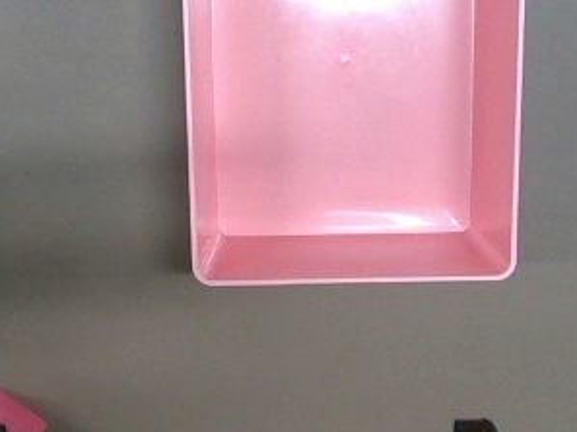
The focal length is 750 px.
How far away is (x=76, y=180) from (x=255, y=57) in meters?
0.188

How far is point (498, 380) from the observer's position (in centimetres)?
69.6

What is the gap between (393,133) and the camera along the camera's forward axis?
639 mm

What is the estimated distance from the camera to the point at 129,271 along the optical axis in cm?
66.9

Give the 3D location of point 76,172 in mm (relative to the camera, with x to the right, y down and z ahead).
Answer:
(-183, -38, 647)

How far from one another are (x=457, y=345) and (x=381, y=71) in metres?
0.256

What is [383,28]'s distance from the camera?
61.6cm

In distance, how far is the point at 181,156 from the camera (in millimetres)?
644

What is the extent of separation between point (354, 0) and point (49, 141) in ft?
0.934

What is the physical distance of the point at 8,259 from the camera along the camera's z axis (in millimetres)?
666

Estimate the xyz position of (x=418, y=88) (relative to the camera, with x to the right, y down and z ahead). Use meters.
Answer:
(0.110, -0.108, 0.629)

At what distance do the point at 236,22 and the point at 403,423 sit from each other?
391 millimetres

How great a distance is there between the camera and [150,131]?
638 mm

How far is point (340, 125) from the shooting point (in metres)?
0.637

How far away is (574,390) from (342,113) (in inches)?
13.04

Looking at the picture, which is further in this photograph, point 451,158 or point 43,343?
point 43,343

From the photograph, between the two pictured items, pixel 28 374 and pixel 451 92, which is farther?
pixel 28 374

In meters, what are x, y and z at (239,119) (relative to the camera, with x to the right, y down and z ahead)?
(-0.041, -0.082, 0.636)

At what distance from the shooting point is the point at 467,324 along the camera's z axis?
2.238 ft

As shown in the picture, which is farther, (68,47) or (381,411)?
(381,411)

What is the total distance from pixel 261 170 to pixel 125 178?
118 mm
